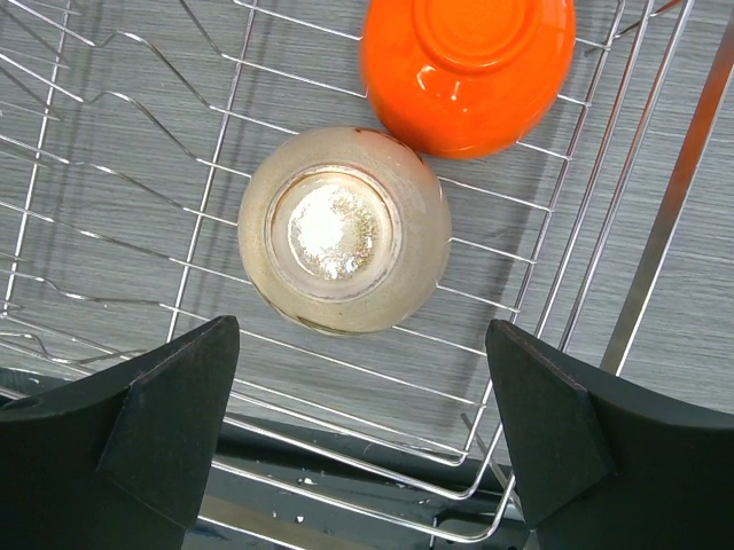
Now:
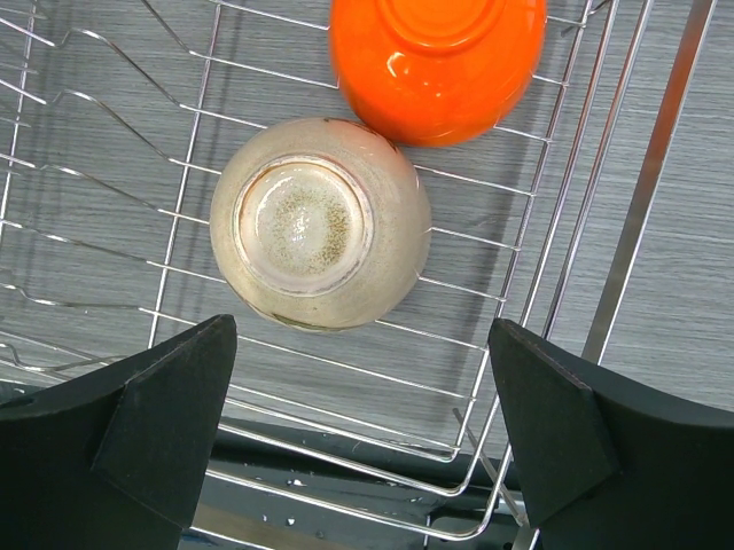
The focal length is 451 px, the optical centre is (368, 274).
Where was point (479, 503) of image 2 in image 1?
[487, 507]
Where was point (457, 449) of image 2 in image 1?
[465, 454]
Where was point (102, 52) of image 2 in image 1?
[133, 50]
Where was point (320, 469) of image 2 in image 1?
[331, 468]
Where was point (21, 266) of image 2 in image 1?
[42, 258]
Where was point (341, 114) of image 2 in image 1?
[367, 122]
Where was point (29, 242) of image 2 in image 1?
[51, 234]
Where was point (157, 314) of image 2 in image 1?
[177, 310]
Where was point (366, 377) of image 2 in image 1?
[380, 381]
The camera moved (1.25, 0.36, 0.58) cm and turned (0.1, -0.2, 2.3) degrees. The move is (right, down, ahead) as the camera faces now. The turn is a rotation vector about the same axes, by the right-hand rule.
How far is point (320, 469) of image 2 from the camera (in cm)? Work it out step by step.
Same point in image 1: (331, 468)
Lens distortion: small
With the camera's turn undone = (331, 468) rotated by (-0.1, 0.2, -2.3) degrees = (340, 470)
Disparity in x = 340 - 320 = 20 px
Pixels from centre = 340 - 368 = -28 px
Depth = (focal length × move right - pixels from centre × move ahead) / disparity = (451 × 1.25 - (-28) × 0.58) / 20 = (563.75 - (-16.24)) / 20 = 579.99 / 20 = 29.0 cm
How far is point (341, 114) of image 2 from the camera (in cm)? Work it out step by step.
Same point in image 1: (367, 122)
Lens distortion: small
With the camera's turn undone = (367, 122) rotated by (-0.1, 0.2, -2.3) degrees = (362, 123)
Disparity in x = 362 - 341 = 21 px
Pixels from centre = 362 - 368 = -6 px
Depth = (focal length × move right - pixels from centre × move ahead) / disparity = (451 × 1.25 - (-6) × 0.58) / 21 = (563.75 - (-3.48)) / 21 = 567.23 / 21 = 27.0 cm
